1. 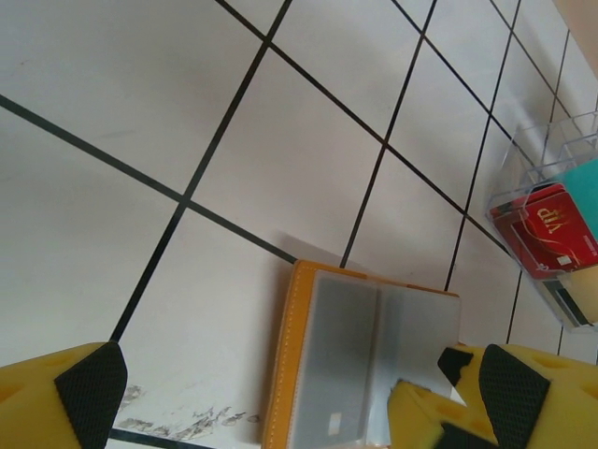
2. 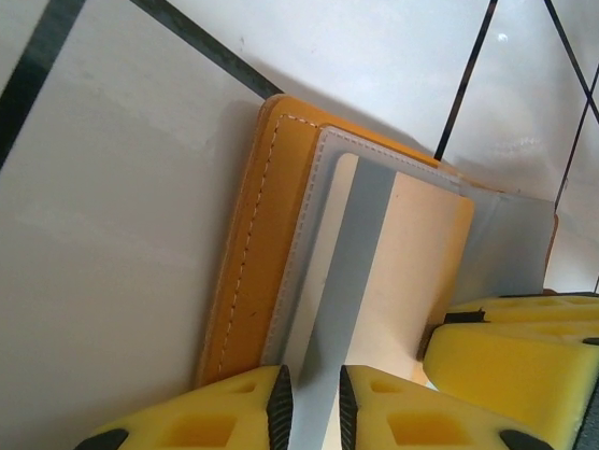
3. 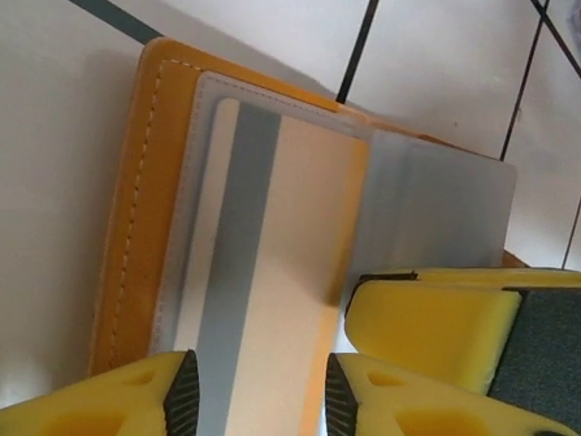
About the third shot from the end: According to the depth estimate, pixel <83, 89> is 0.150m from the camera.
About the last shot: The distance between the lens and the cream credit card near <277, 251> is 0.118m.
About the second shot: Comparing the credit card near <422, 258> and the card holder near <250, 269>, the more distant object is the credit card.
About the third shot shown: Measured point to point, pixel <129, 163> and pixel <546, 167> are 0.215m apart.
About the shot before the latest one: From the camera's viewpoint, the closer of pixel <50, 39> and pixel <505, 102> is pixel <50, 39>.
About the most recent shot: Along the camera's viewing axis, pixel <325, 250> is 0.131m out.
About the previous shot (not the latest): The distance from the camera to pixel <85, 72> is 0.067m.
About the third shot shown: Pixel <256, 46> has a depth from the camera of 0.119m.
